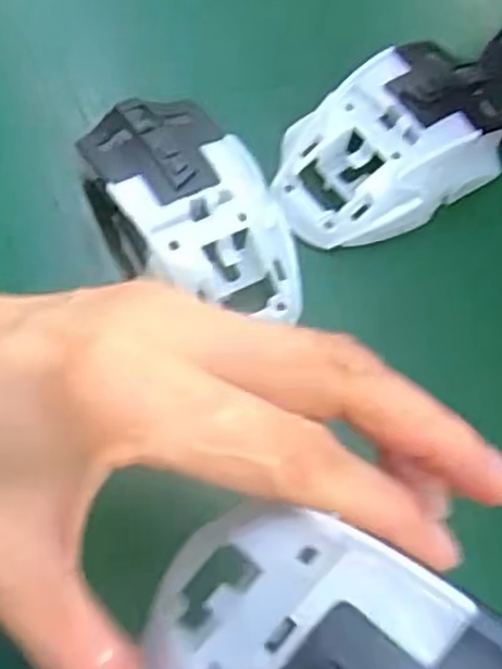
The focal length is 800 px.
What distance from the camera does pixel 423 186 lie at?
0.320 m

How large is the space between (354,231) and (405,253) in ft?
0.086

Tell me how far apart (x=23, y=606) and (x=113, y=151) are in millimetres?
193

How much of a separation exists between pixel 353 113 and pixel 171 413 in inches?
7.88

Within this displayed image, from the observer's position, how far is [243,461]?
163 mm

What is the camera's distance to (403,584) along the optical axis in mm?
149

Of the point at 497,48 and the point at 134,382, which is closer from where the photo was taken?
the point at 134,382

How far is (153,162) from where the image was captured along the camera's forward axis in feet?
0.988

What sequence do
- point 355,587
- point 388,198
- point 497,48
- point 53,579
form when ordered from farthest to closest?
point 497,48, point 388,198, point 53,579, point 355,587

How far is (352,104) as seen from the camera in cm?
32.1

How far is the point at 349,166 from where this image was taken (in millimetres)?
325

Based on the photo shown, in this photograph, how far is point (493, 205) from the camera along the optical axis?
0.350 meters

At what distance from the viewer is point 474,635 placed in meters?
0.141

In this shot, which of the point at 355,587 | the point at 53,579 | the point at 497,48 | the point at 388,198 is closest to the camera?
the point at 355,587

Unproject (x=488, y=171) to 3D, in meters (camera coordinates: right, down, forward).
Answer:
(0.100, -0.069, 0.341)

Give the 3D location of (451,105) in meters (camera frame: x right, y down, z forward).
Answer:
(0.081, -0.092, 0.324)

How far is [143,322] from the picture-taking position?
6.66 inches

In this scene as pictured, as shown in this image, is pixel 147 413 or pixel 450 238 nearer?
pixel 147 413

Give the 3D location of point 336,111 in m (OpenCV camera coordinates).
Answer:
(0.035, -0.090, 0.322)

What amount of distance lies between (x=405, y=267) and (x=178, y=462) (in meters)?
0.200

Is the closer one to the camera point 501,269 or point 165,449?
point 165,449

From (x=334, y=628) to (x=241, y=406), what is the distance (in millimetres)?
45
